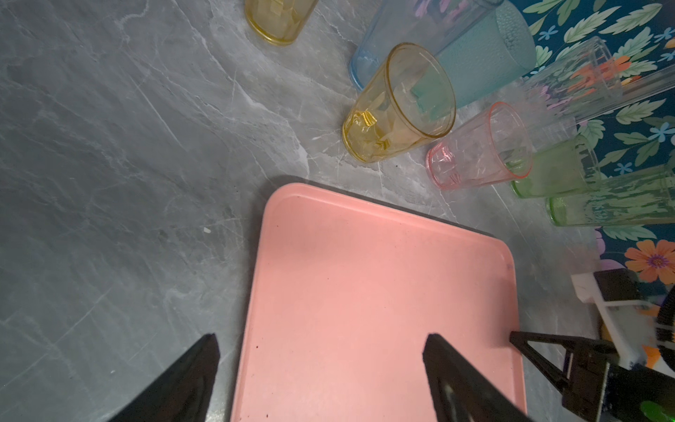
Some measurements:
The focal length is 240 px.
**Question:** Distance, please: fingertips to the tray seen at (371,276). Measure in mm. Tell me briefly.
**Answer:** About 171 millimetres straight-line.

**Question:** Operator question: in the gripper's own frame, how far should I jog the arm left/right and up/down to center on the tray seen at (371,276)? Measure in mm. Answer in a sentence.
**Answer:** The gripper should go 53 millimetres right and 84 millimetres down.

